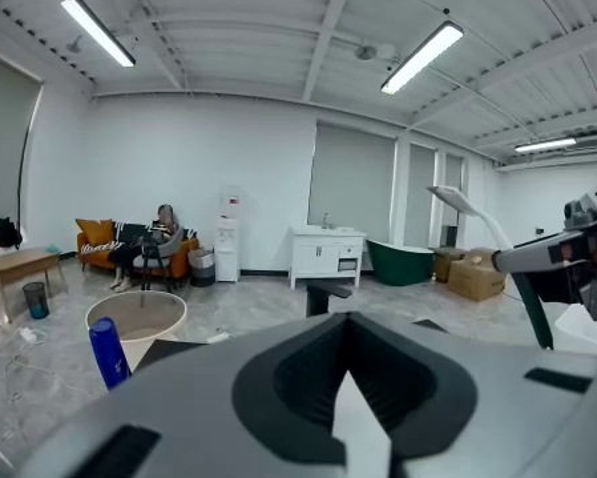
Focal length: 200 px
Question: depth from camera for point (274,157)
(in metres) Leave out the unit.
Answer: 2.77

Question: distance from point (443,320) to point (168,144)? (in metres) Leave out the unit.
Answer: 4.10

Question: Taking point (503,81) as the closer one, how much farther is point (200,80)? (in metres) Leave out the unit.
Answer: 1.28

Question: Which is farther from the spot the photo was taken from, point (168,144) or point (443,320)?
Answer: point (168,144)

Question: Range to point (194,144)? (in metres) Leave out the unit.
Answer: 2.60

Question: I want to know how far point (198,120) is from the camera. (in metres) Leave out the unit.
Answer: 2.54

Question: How far apart are point (503,81) and point (198,120) in real space, point to point? (in metres) Leave out the unit.
Answer: 3.85

Question: How far do you reckon point (274,157) is from point (200,80)? (in metres) Leave out the unit.
Answer: 1.57

